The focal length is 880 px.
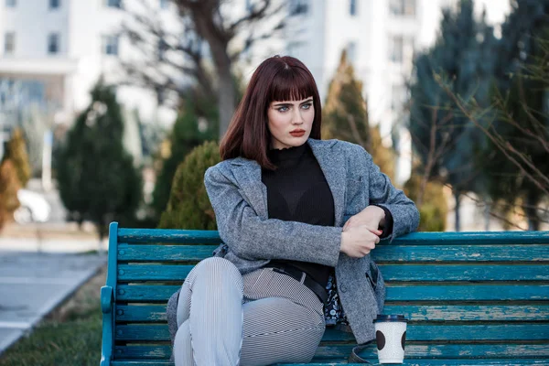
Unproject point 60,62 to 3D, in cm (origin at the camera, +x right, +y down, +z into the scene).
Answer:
(-1110, -625, 4575)

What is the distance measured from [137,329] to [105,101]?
10640mm

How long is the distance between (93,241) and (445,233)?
14.4 metres

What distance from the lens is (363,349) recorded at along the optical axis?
3.43m

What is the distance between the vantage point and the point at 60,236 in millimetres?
18469

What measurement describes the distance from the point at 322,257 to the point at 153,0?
141ft

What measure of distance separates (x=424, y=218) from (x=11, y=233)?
14166 millimetres

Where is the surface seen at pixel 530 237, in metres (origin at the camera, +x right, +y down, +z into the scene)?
(1.05, 0.22, 3.62)

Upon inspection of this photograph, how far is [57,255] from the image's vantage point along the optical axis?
12.9 meters

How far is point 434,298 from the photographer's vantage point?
361 centimetres

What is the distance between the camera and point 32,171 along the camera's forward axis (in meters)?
38.1

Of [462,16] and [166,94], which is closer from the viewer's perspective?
[462,16]

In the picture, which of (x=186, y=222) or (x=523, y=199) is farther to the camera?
(x=523, y=199)

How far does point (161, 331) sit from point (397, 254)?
1017 millimetres

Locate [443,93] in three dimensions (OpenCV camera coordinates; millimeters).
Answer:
(1859, -983, 9695)

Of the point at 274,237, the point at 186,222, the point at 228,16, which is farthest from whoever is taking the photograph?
the point at 228,16

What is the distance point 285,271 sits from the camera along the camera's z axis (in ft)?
11.0

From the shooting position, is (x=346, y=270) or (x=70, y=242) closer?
(x=346, y=270)

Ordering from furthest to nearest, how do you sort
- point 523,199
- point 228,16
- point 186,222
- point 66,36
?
point 66,36
point 228,16
point 523,199
point 186,222

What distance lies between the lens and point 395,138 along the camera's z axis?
10297 mm

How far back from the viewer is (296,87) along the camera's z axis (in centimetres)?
344

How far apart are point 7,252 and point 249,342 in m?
11.1

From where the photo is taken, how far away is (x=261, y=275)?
10.9 feet
